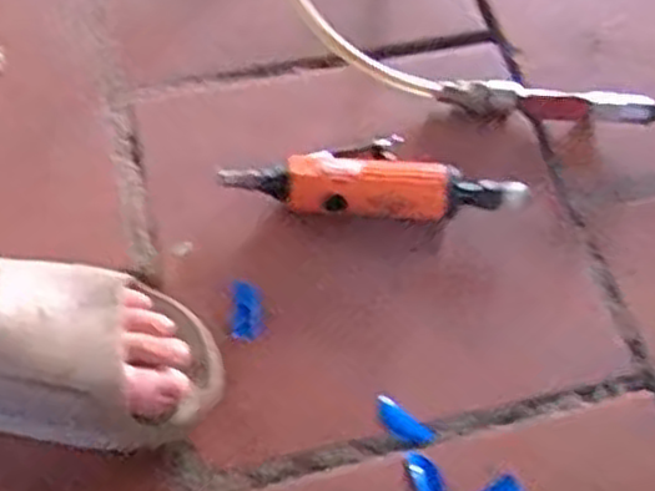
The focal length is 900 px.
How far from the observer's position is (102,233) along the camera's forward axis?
651 millimetres

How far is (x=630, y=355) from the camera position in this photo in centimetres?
61.4

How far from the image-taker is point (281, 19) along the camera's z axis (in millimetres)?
745

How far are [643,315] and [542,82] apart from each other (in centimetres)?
21.3

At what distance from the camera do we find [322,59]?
2.412 ft

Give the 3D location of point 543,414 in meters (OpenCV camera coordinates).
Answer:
(0.142, 0.111, 0.589)

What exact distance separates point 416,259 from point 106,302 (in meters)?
0.22

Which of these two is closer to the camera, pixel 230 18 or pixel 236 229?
pixel 236 229

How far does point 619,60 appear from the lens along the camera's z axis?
756 mm

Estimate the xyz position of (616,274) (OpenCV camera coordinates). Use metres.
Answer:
(0.211, 0.021, 0.651)

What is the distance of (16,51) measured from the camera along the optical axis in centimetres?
73.3

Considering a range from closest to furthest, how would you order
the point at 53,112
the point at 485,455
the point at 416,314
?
the point at 485,455, the point at 416,314, the point at 53,112

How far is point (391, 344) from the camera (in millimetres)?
627

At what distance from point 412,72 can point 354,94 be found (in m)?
0.05

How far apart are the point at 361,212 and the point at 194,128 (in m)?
0.15

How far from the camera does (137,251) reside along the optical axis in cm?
64.6

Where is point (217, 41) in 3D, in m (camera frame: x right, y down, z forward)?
(-0.093, -0.174, 0.770)

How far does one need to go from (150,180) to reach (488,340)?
27.2cm

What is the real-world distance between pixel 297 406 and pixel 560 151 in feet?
0.93

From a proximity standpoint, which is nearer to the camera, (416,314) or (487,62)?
(416,314)

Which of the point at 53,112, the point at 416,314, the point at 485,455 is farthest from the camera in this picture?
the point at 53,112

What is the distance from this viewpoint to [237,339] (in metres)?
0.62

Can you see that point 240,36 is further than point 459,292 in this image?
Yes
